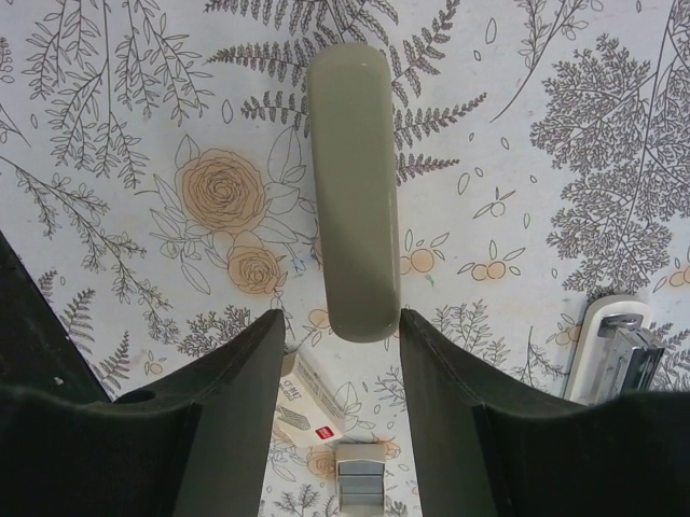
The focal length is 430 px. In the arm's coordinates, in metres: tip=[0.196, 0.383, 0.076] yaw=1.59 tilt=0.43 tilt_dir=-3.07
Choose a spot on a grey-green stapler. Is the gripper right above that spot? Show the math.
Grey-green stapler: pixel (350, 162)
Spot straight below the gripper: (342, 304)
Error right in the picture ≈ 0.003 m
Error up in the picture ≈ 0.051 m
Picture right, in the arm's axes = (cos(yaw), sin(yaw)) = (cos(1.59), sin(1.59)) = (-0.019, 1.000)
Picture up, in the arm's axes = (-sin(yaw), cos(yaw)) = (-1.000, -0.019)
Move = error right × picture right + error up × picture up = 0.003 × (-0.019, 1.000) + 0.051 × (-1.000, -0.019) = (-0.051, 0.002) m
Target = tip + move = (0.196, 0.383) + (-0.051, 0.002) = (0.145, 0.385) m
Distance to move = √((-0.051)² + 0.002²) = 0.051 m
Lined up (within 0.02 m)? 0.051 ≥ 0.02, so no
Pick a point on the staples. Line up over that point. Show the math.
Staples: pixel (359, 479)
Spot straight below the gripper: (342, 304)
Error right in the picture ≈ 0.008 m
Error up in the picture ≈ -0.152 m
Picture right, in the arm's axes = (cos(yaw), sin(yaw)) = (cos(1.59), sin(1.59)) = (-0.019, 1.000)
Picture up, in the arm's axes = (-sin(yaw), cos(yaw)) = (-1.000, -0.019)
Move = error right × picture right + error up × picture up = 0.008 × (-0.019, 1.000) + (-0.152) × (-1.000, -0.019) = (0.152, 0.011) m
Target = tip + move = (0.196, 0.383) + (0.152, 0.011) = (0.348, 0.394) m
Distance to move = √(0.152² + 0.011²) = 0.152 m
Lined up before moving (within 0.02 m)? 0.152 ≥ 0.02, so no
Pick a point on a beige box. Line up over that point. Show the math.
Beige box: pixel (313, 404)
Spot straight below the gripper: (342, 304)
Error right in the picture ≈ -0.018 m
Error up in the picture ≈ -0.083 m
Picture right, in the arm's axes = (cos(yaw), sin(yaw)) = (cos(1.59), sin(1.59)) = (-0.019, 1.000)
Picture up, in the arm's axes = (-sin(yaw), cos(yaw)) = (-1.000, -0.019)
Move = error right × picture right + error up × picture up = -0.018 × (-0.019, 1.000) + (-0.083) × (-1.000, -0.019) = (0.083, -0.016) m
Target = tip + move = (0.196, 0.383) + (0.083, -0.016) = (0.279, 0.367) m
Distance to move = √(0.083² + (-0.016)²) = 0.085 m
Lined up before moving (within 0.02 m)? 0.085 ≥ 0.02, so no
